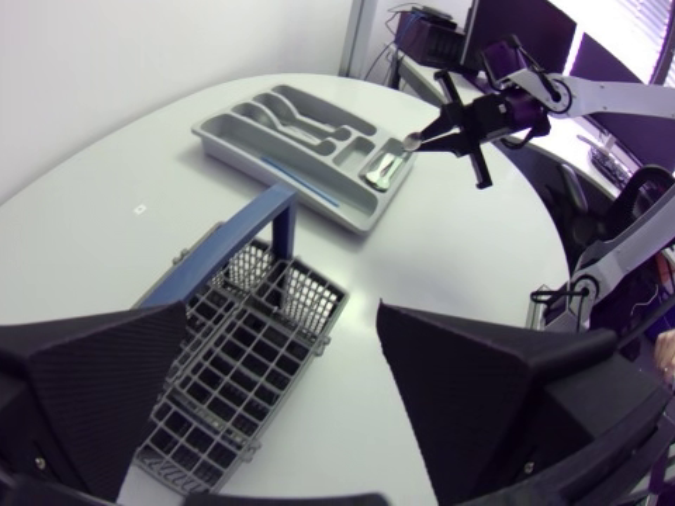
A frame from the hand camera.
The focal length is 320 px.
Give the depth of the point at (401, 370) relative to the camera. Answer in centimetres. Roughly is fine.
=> It's about 9 cm away.
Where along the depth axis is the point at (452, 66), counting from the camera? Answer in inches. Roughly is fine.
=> Maybe 47 in.
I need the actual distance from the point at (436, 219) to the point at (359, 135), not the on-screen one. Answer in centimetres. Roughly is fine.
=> ~22 cm
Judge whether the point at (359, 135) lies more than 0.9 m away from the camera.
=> no
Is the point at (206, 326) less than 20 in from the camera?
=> yes
